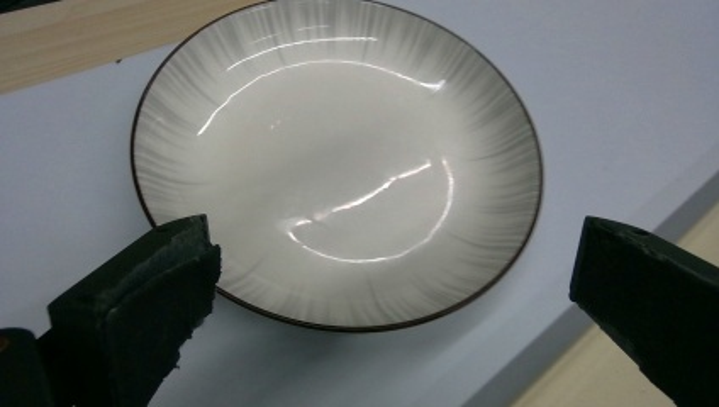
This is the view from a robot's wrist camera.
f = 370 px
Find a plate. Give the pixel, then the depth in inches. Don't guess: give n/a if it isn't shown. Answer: <339, 161>, 8 inches
